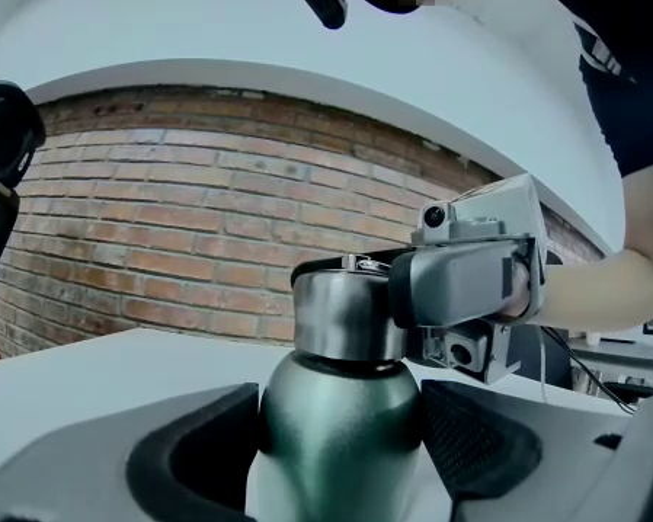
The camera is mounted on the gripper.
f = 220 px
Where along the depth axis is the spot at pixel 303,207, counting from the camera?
560 mm

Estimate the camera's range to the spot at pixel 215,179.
520 mm

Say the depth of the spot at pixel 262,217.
531 mm

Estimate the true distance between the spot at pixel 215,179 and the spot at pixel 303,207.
235 mm

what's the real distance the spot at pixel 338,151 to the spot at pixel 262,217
295 mm

